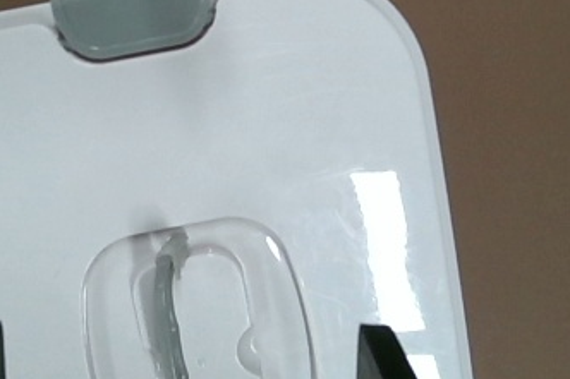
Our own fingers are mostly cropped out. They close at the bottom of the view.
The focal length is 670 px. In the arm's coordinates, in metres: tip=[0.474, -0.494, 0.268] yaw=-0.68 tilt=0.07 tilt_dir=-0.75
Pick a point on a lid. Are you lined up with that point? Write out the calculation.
Lid: at (179, 213)
Going straight down, the gripper lands at: (178, 233)
Error right in the picture ~ 0.001 m
Error up in the picture ~ 0.008 m
Picture right, in the arm's axes = (cos(yaw), sin(yaw)) = (cos(-0.68), sin(-0.68)) = (0.778, -0.629)
Picture up, in the arm's axes = (-sin(yaw), cos(yaw)) = (0.629, 0.778)
Move = error right * picture right + error up * picture up = 0.001 * (0.778, -0.629) + 0.008 * (0.629, 0.778) = (0.006, 0.006) m
Goal = tip + move = (0.474, -0.494) + (0.006, 0.006) = (0.480, -0.488) m
Distance to move = sqrt(0.006**2 + 0.006**2) = 0.008 m
Lined up (within 0.02 m)? 0.008 < 0.02, so yes
